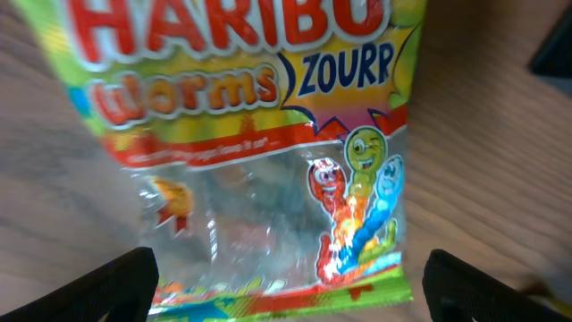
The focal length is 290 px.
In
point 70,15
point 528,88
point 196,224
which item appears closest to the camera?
point 70,15

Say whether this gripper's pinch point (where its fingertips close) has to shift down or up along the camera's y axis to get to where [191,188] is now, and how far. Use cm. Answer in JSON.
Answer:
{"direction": "up", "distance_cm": 2.4}

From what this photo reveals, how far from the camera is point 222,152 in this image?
0.336 feet

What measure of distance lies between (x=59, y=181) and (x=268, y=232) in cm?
10.3

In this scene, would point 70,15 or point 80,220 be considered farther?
point 80,220

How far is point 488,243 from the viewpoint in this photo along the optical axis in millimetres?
172

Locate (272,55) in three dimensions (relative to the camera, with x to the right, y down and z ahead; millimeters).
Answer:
(-6, -37, 100)

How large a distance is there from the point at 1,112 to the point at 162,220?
0.084 m

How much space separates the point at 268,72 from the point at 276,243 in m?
0.070

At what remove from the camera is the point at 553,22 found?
5.03 inches

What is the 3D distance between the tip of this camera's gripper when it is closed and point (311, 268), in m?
0.040

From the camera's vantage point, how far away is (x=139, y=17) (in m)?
0.088

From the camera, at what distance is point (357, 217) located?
0.124 metres

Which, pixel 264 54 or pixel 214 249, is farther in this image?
pixel 214 249

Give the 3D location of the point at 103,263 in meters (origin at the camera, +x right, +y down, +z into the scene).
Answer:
(-0.100, 0.055, 0.155)

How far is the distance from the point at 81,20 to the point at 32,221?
113 millimetres

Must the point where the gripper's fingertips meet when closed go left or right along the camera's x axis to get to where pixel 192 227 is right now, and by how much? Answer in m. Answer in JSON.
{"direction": "left", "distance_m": 0.037}

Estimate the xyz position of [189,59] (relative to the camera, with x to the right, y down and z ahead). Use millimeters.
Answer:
(-31, -33, 92)

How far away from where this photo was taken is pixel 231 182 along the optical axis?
0.360ft

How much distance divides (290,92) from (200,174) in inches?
1.75

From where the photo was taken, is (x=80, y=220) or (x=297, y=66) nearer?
(x=297, y=66)

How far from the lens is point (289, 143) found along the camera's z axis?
0.111 m

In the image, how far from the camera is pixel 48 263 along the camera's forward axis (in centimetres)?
15.2

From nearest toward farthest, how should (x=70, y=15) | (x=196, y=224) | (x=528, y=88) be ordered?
(x=70, y=15)
(x=196, y=224)
(x=528, y=88)

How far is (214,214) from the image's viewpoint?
115mm

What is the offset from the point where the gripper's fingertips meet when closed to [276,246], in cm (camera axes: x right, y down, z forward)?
(-0.4, 0.3, 2.9)

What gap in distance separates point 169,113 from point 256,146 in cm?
3.1
